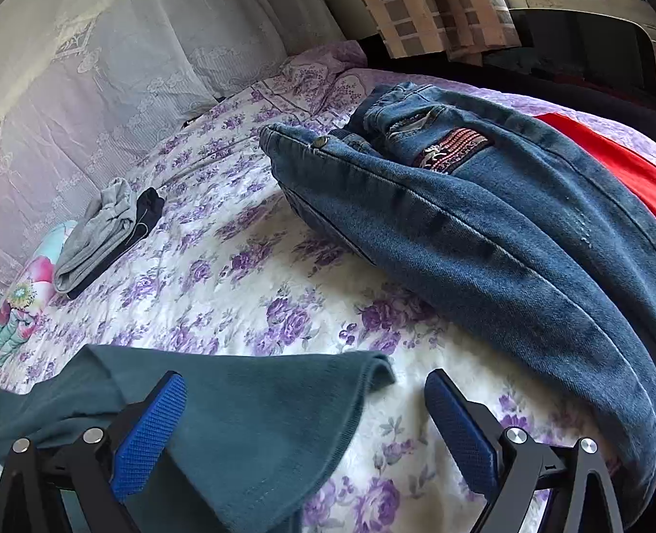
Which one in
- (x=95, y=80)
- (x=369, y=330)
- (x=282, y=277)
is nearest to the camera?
(x=369, y=330)

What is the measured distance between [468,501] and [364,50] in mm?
840

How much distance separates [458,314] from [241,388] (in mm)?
103

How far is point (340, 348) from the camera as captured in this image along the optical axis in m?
0.144

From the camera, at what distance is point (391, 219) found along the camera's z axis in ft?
0.489

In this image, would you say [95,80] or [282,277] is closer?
[282,277]

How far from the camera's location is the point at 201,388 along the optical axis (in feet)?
0.426

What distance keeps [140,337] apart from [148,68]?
745 millimetres

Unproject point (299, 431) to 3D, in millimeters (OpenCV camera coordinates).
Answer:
(-10, 64, 104)

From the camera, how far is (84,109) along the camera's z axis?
549 millimetres

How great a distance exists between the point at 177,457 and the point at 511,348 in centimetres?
14.2

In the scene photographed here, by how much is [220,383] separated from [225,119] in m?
0.717

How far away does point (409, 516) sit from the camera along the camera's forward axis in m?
0.076

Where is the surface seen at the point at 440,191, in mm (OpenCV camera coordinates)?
(53, -36, 131)

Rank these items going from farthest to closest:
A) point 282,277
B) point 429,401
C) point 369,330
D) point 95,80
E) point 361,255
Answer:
point 95,80 > point 282,277 > point 361,255 > point 369,330 > point 429,401

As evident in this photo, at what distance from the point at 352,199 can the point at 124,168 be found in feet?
2.730

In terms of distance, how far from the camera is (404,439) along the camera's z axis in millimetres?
99

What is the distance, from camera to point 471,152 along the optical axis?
0.544 ft

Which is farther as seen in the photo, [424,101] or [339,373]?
[424,101]

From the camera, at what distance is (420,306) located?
143mm

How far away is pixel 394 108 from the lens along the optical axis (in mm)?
235

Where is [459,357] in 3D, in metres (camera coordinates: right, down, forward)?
(0.057, 0.038, 0.115)

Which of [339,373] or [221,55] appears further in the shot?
[221,55]
